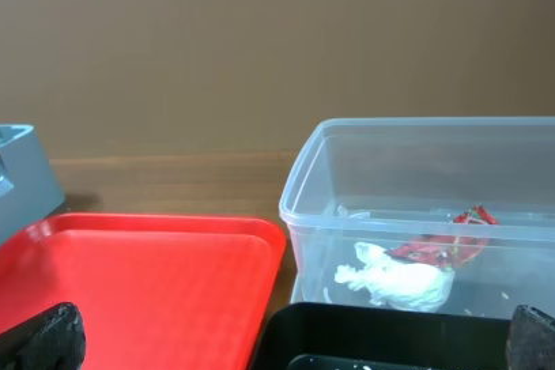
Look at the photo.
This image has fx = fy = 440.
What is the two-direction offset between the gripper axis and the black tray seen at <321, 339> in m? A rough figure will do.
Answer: Shift it 0.02 m to the right and 0.17 m down.
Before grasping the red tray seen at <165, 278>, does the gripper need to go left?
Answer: yes
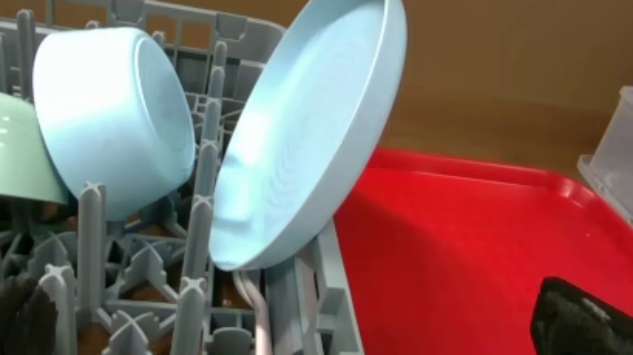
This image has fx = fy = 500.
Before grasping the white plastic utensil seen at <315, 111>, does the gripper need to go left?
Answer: no
